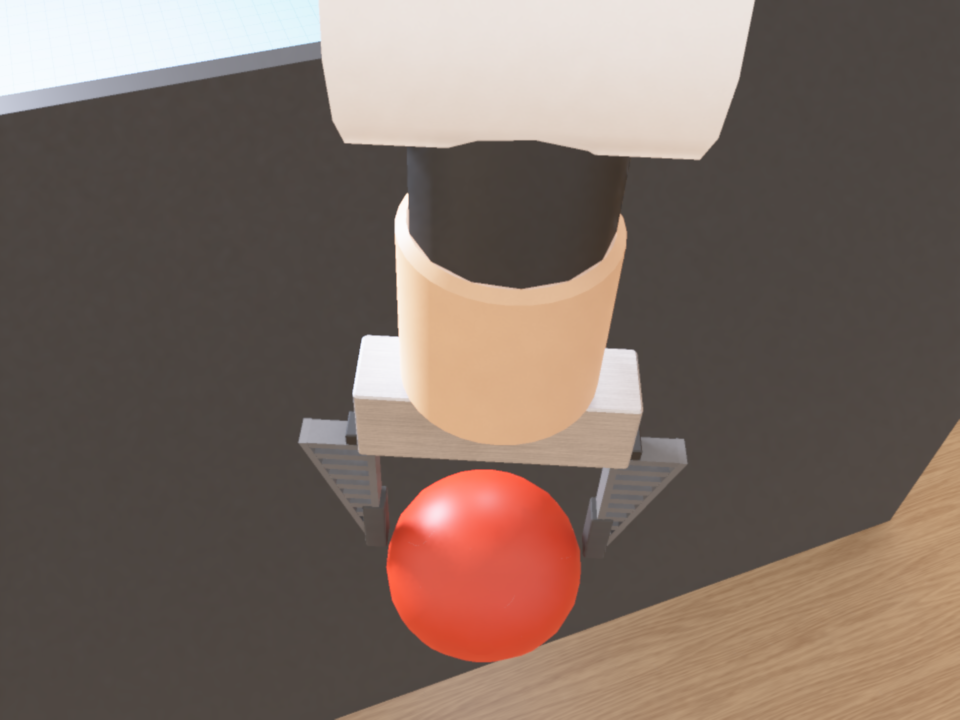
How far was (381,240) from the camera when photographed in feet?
2.35

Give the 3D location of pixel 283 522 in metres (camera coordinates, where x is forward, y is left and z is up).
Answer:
(0.946, 0.200, -0.165)

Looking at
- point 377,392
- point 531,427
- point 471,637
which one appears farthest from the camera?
point 471,637

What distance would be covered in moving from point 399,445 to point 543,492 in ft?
0.30

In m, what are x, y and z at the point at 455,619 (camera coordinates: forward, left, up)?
(0.363, 0.010, -0.101)

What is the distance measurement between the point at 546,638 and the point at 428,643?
4.9 centimetres

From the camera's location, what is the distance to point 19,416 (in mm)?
713

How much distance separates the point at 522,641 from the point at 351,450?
10.5 centimetres

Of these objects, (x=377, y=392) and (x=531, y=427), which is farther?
(x=377, y=392)

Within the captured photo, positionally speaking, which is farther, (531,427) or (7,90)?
(7,90)

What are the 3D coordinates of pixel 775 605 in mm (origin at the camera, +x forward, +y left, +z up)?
(1503, -477, -397)

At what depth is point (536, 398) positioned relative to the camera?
275 mm

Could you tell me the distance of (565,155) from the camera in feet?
0.71

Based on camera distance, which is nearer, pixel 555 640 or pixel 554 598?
pixel 554 598

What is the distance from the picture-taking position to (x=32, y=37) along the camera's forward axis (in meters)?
0.90

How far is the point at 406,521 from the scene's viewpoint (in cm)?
38.3

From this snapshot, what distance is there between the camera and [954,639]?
1.47 metres

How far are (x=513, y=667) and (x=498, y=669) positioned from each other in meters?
0.02

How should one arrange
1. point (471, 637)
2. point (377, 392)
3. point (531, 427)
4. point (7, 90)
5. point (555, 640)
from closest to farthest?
point (531, 427) → point (377, 392) → point (471, 637) → point (7, 90) → point (555, 640)

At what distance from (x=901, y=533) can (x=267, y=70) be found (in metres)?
1.41

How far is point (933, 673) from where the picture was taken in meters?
1.44

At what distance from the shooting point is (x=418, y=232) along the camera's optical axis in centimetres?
25.2

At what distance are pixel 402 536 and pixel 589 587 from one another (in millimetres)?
1023
